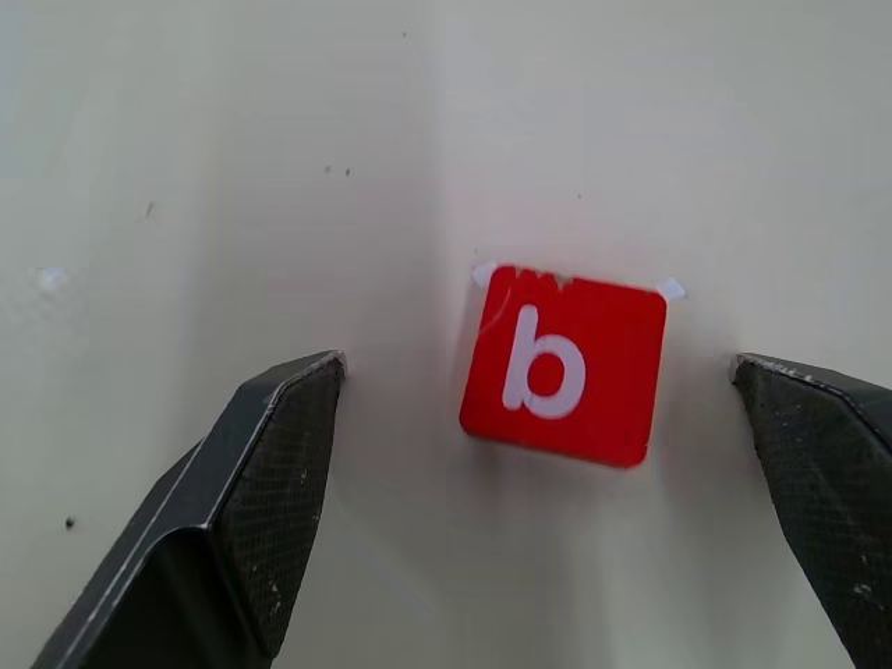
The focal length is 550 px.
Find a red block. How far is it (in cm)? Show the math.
Position in the image: (562, 382)
Edge pixels: (476, 345), (656, 383)
Apparent size = √((656 − 476)² + (383 − 345)²) = 184 px
Physical size ≈ 3.1 cm
Depth = focal length × physical size ÷ apparent size = 550 × 3.1 ÷ 184 = 9.3 cm
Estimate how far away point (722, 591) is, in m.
0.09
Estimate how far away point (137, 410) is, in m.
0.10
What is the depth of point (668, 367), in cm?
10.1
